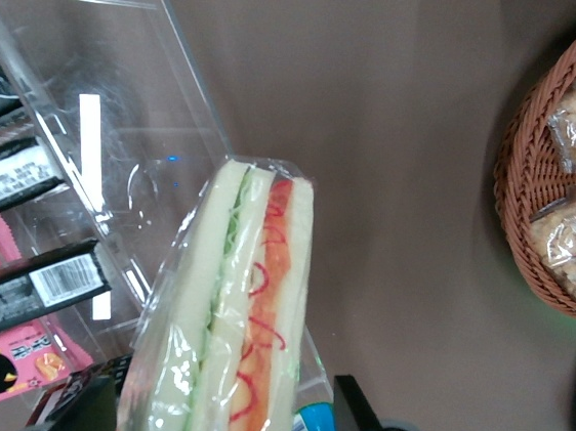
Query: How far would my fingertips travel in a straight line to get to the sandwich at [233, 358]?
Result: roughly 24 mm
